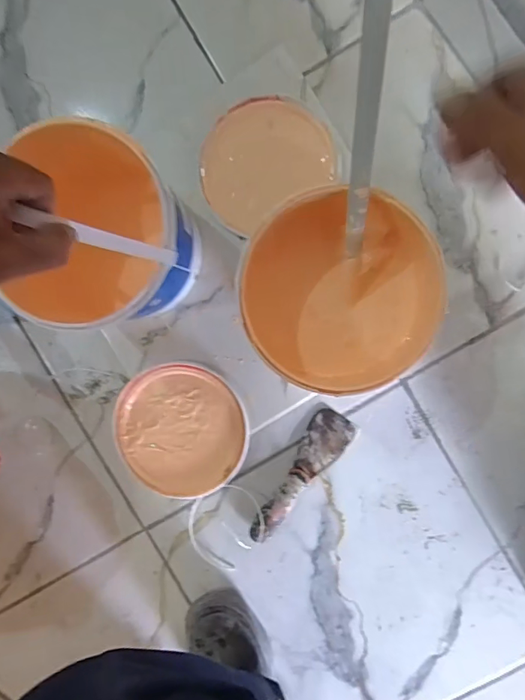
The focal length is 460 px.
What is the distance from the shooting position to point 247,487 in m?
0.623

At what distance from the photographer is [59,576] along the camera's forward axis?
0.638 metres

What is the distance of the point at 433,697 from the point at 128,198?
29.39 inches

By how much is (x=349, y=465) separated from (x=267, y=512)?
0.402 feet

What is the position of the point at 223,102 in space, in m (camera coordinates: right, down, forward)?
(-0.051, -0.321, 0.594)

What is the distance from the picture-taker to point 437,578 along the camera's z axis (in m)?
0.600

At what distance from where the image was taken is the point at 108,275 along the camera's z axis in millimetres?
519

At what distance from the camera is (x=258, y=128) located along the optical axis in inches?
22.59

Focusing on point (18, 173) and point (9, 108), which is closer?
point (18, 173)

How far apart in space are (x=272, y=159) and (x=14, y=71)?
0.368 metres

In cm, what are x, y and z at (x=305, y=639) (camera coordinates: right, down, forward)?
(5.8, 39.1, 62.1)

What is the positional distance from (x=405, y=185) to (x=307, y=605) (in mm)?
572

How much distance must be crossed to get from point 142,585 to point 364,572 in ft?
0.995

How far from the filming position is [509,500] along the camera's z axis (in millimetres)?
587

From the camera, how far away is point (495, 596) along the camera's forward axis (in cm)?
59.7

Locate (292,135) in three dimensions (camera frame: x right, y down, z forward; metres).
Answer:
(0.037, -0.266, 0.569)

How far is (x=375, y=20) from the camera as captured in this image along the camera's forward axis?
29.1cm

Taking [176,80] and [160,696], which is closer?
[160,696]

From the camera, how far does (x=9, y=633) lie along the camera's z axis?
65.0 centimetres

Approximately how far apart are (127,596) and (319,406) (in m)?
0.375
